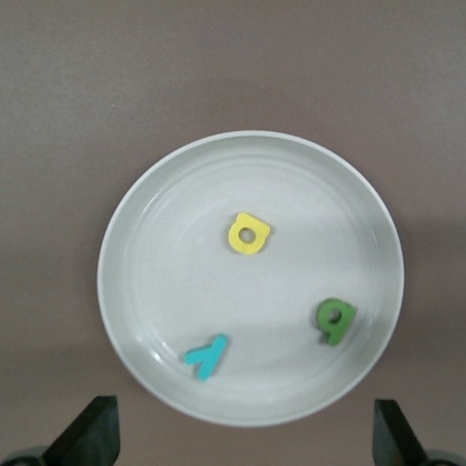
Work out where to send the fingers, relative to themselves, to reach the beige plate at pixel column 131, row 305. Answer in cm. A rough figure will do. Format: JSON Count right and up and forward as positive. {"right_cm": -9, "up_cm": 1, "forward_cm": 13}
